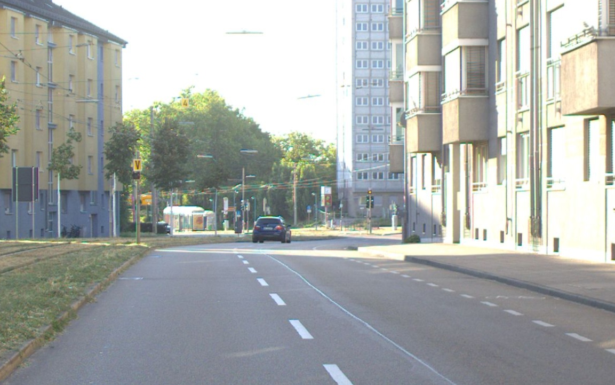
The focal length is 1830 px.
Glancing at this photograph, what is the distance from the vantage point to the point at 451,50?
63200mm

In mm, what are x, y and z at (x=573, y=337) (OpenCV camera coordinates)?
(2855, 1546, 19678)

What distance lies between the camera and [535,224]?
4774 centimetres

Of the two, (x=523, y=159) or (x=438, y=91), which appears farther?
(x=438, y=91)

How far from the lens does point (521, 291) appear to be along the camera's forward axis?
2918 centimetres

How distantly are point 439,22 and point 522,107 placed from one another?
1431 centimetres

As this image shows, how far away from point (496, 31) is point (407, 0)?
26.0 metres

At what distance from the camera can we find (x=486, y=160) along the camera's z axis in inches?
2230

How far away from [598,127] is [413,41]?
39.3 m

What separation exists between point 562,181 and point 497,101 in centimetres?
940

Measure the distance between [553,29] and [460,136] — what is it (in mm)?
11370

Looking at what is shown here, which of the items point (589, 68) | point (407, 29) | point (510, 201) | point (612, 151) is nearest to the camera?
point (589, 68)

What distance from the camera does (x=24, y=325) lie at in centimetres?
1883

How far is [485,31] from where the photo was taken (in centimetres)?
5279

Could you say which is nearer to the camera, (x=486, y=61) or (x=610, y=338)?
(x=610, y=338)

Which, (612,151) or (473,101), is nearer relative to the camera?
(612,151)

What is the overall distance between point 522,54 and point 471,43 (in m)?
3.69

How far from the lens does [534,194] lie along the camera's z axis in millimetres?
47875

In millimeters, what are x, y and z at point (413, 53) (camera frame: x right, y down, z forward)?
(4541, -5895, 78553)

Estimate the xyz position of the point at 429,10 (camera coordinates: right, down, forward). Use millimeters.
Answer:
(4290, -6364, 64678)

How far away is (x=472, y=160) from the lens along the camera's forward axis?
199 feet

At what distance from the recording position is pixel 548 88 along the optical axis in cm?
4532

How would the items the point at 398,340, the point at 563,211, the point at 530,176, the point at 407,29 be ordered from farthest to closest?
the point at 407,29 → the point at 530,176 → the point at 563,211 → the point at 398,340
